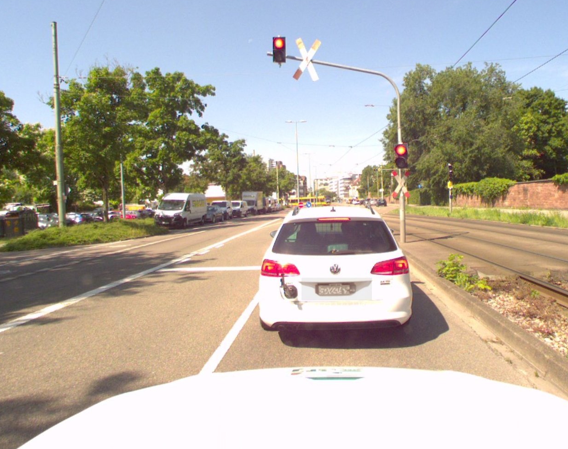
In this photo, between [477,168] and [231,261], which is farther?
[477,168]

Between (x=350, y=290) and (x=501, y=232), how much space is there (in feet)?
42.2

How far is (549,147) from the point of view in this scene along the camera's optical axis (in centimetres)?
7134

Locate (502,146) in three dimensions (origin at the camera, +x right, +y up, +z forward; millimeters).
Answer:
(24712, 8728, 47982)

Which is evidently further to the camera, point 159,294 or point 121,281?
point 121,281

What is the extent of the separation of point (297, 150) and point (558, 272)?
139 feet

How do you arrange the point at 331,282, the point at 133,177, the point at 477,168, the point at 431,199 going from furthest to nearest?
the point at 431,199
the point at 477,168
the point at 133,177
the point at 331,282

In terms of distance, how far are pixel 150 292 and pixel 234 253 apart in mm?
5353

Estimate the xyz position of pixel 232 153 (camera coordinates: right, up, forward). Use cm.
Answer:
(-615, 886, 5593)

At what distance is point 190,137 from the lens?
3258 cm

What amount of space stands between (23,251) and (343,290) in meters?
19.5

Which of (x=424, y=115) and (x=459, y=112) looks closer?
(x=459, y=112)

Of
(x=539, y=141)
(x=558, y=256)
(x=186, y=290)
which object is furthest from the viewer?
(x=539, y=141)

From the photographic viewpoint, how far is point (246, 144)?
56.7 meters

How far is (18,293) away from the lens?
8739 millimetres

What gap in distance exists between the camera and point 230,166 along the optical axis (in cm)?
5573

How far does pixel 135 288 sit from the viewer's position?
8379 mm

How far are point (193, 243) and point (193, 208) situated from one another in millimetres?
15307

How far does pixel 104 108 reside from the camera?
24703 millimetres

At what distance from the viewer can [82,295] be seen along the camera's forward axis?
7931mm

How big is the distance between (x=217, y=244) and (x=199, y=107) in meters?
21.6

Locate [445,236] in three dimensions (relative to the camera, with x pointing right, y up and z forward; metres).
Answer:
(5.56, -0.40, 14.85)

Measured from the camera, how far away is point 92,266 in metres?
12.1
